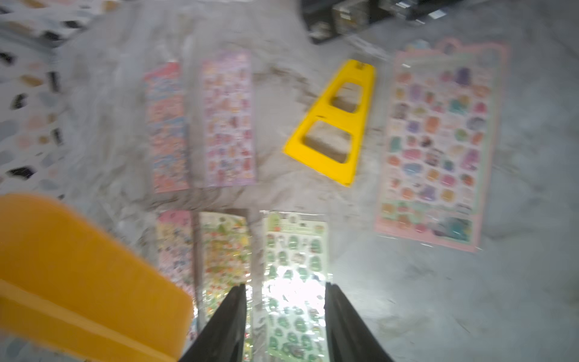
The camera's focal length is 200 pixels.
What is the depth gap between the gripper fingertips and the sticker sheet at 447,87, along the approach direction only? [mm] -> 164 millimeters
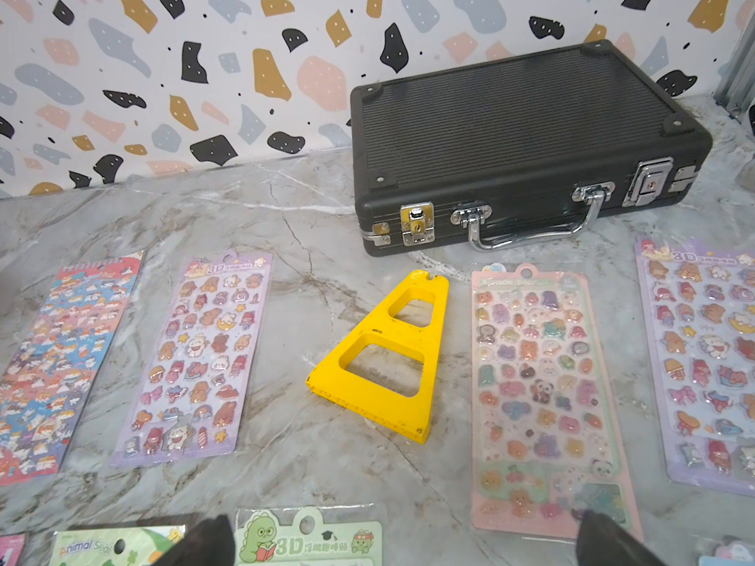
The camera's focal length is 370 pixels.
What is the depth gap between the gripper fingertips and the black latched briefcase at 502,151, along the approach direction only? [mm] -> 284 millimeters
